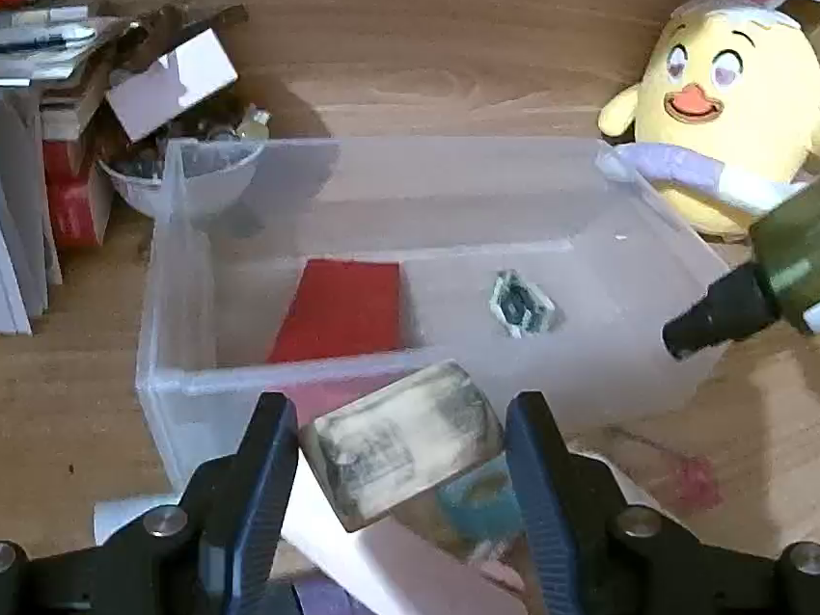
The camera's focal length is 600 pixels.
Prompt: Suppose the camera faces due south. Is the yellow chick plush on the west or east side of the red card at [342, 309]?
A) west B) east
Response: A)

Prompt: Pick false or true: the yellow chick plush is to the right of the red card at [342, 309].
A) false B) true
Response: B)

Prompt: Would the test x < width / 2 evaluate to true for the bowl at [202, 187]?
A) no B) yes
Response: B)

